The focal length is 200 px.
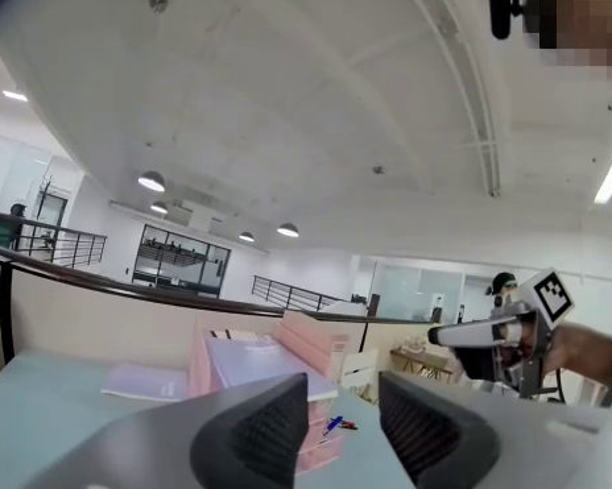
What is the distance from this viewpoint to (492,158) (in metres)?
1.933

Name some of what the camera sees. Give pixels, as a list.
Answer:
- notebook (147, 381)

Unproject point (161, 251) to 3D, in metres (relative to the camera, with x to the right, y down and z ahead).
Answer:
(-4.365, 0.072, 5.576)

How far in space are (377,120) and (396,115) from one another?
10.57 inches

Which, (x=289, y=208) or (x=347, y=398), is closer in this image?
(x=347, y=398)

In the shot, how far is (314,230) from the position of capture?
5.485m

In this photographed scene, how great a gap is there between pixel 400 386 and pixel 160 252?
705.6 cm

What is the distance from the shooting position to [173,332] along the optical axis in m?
0.618

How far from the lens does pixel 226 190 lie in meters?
5.499

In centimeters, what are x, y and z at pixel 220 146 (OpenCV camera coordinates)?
(-175.1, -199.0, 390.4)

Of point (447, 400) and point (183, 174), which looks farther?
point (183, 174)

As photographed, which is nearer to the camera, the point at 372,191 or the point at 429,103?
the point at 429,103

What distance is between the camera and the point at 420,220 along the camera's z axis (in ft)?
11.484

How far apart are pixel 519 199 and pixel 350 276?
395.2 cm

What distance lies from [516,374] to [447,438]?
238 mm

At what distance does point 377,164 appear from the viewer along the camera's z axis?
3445 millimetres

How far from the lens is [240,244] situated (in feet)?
21.207

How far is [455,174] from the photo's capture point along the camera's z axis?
9.328ft
